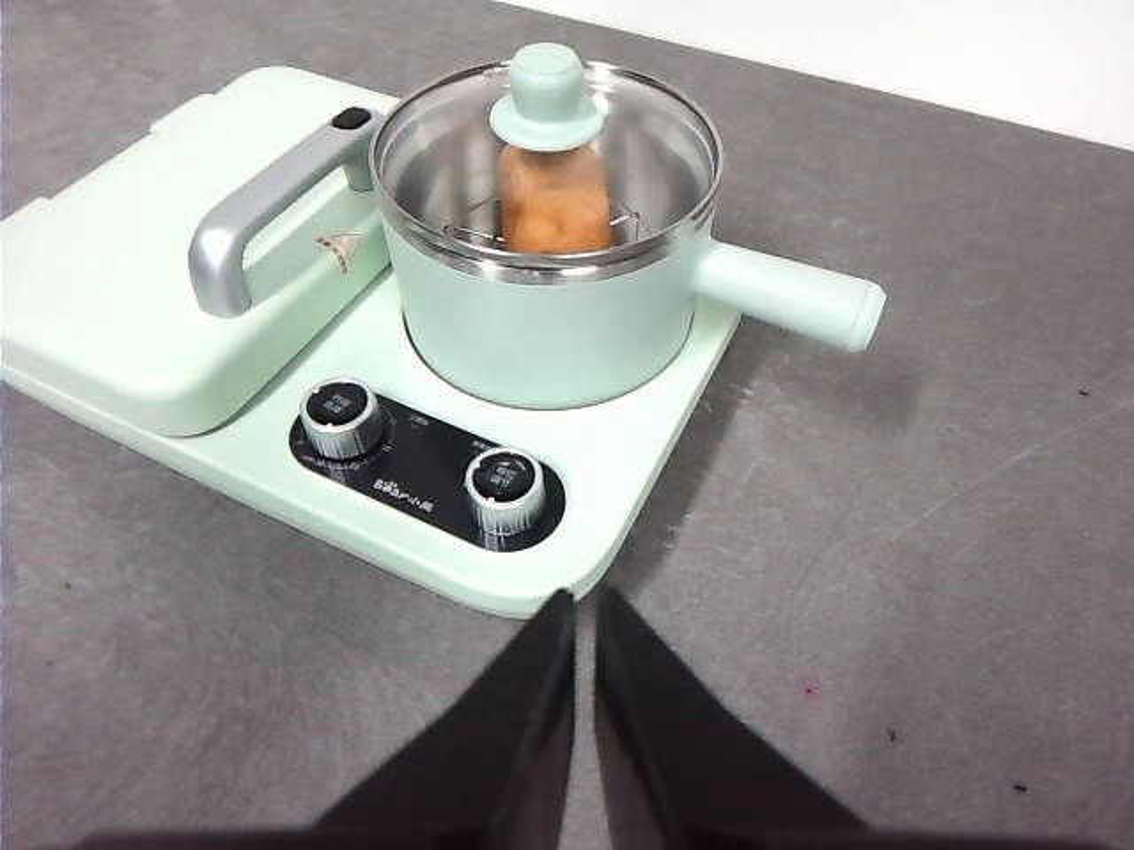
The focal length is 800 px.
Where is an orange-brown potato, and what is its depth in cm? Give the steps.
Location: (553, 193)
Opposite edges: (502, 199), (608, 199)
Size in the image = 608 - 502 = 106 px
True size ≈ 4.9 cm
Distance from the camera = focal length * true size / size in the image = 800 * 4.9 / 106 = 37.0 cm
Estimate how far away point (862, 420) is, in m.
0.455
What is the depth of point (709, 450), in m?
0.440
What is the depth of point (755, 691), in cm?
35.5
